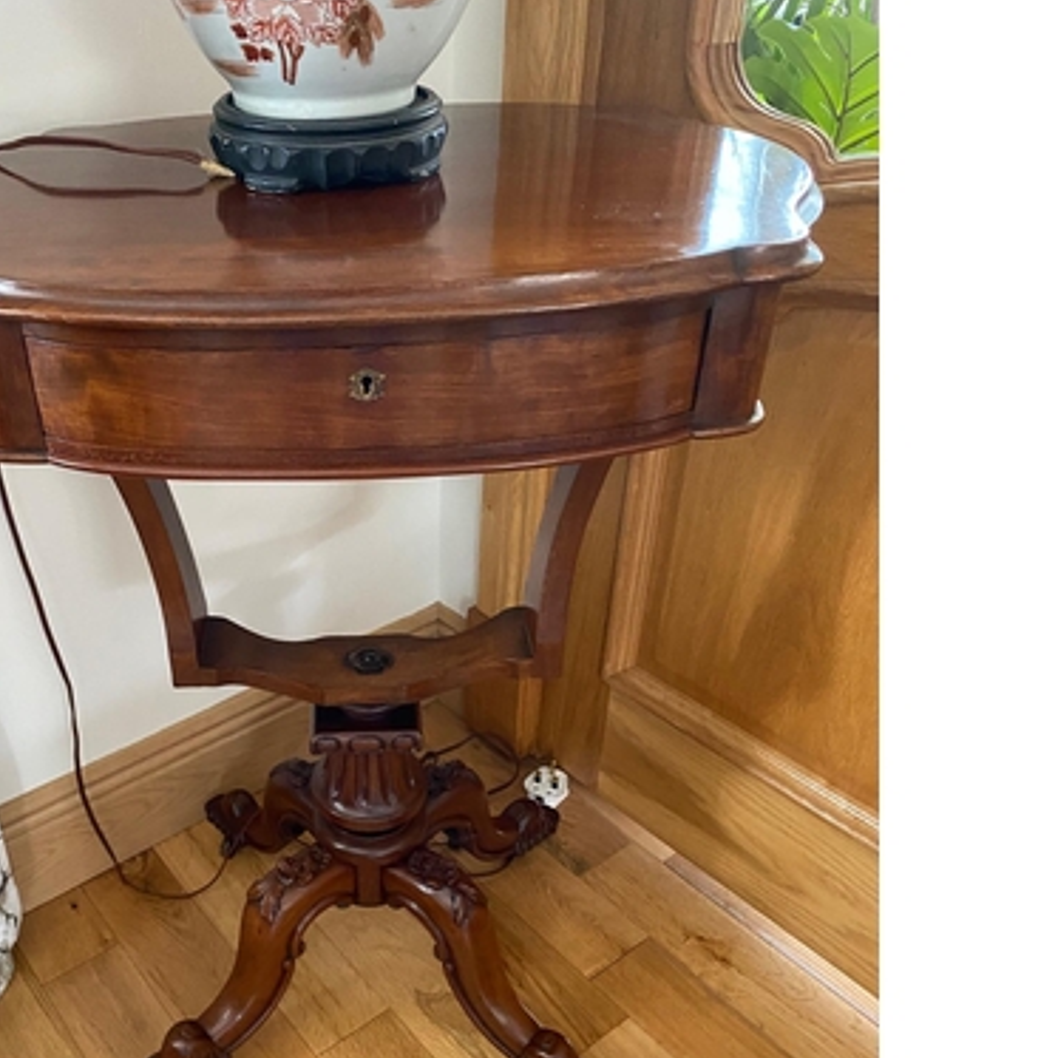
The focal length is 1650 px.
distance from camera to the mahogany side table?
1092mm.
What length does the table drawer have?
437mm.
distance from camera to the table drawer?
1094mm.
